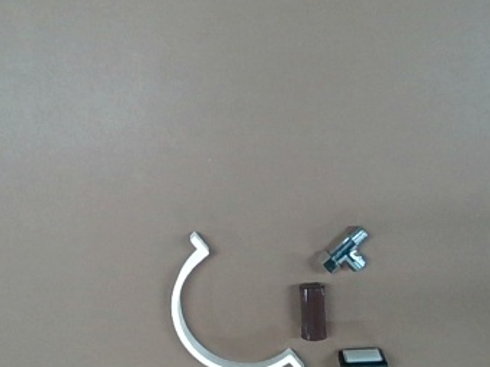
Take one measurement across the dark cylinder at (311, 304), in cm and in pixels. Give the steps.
Actual size ≈ 6.5 cm
Endpoints: (311, 282), (313, 340)
Size in the image = sqrt((313 - 311)^2 + (340 - 282)^2) = 58 px
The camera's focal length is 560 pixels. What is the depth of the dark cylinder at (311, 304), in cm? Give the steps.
Distance from the camera = focal length * actual size / size in the image = 560 * 6.5 / 58 = 62.8 cm
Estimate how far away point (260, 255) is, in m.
0.63
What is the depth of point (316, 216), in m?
0.62
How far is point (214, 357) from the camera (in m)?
0.65
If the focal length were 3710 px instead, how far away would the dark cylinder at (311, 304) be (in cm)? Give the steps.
Distance from the camera = focal length * actual size / size in the image = 3710 * 6.5 / 58 = 415.8 cm
